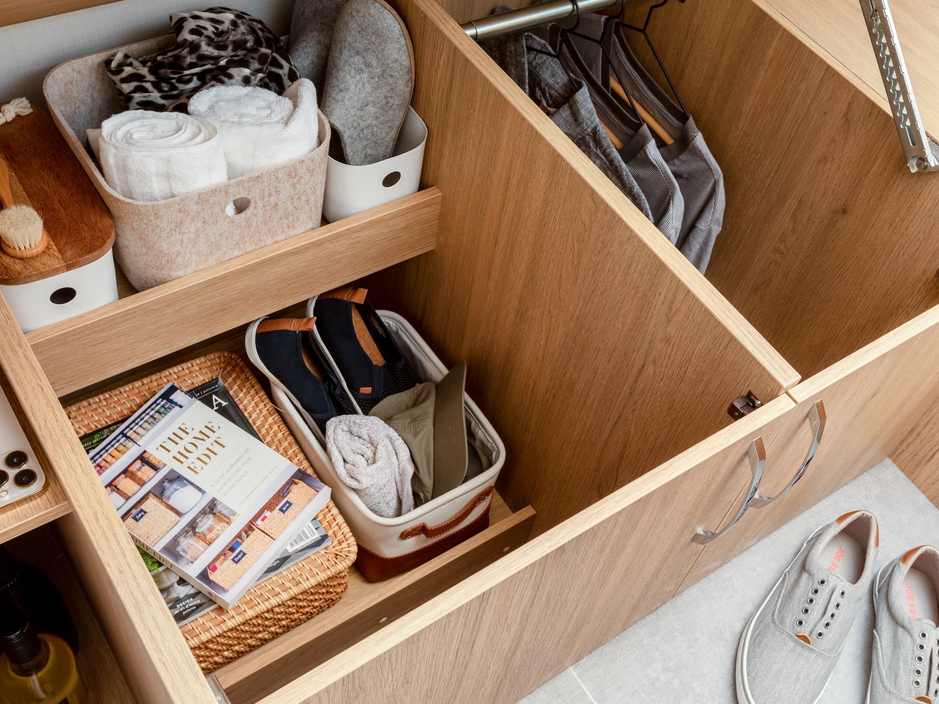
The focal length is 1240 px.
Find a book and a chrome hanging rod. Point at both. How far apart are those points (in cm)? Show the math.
Book: at (205, 491), depth ~ 140.6 cm
Chrome hanging rod: at (590, 0), depth ~ 161.3 cm
Difference across the image ~ 75.9 cm
Depth difference = 161.3 - 140.6 = 20.7 cm
Straight-line distance = sqrt(difference across the image**2 + depth difference**2) = sqrt(75.9**2 + 20.7**2) = 78.7 cm
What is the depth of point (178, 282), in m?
1.35
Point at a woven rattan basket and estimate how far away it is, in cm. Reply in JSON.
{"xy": [288, 584], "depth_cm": 139.9}
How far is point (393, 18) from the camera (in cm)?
142.9
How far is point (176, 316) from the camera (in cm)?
137.9
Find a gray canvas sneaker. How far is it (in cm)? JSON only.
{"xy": [804, 623], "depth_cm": 145.5}
